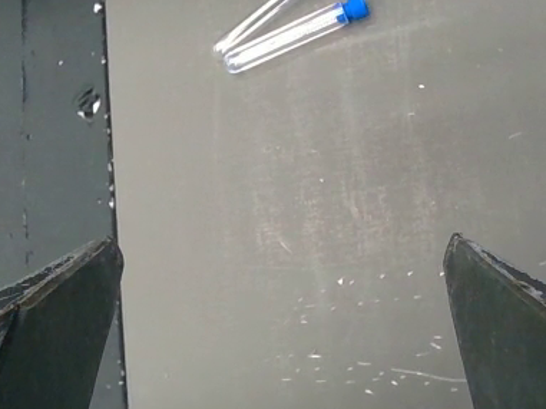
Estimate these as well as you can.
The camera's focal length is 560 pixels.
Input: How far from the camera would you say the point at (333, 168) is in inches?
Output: Along the camera's viewing axis, the point at (333, 168) is 12.0in out.
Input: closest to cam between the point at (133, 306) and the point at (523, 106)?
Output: Of the two, the point at (133, 306) and the point at (523, 106), the one nearest the camera is the point at (523, 106).
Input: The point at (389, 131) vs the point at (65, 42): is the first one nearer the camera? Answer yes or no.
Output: yes
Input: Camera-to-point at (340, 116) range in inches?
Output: The distance between the lens and the point at (340, 116) is 12.1in.
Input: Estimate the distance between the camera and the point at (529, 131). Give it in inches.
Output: From the lens, the point at (529, 131) is about 10.7in away.
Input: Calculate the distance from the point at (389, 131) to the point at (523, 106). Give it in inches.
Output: The straight-line distance between the point at (389, 131) and the point at (523, 106) is 2.7in.
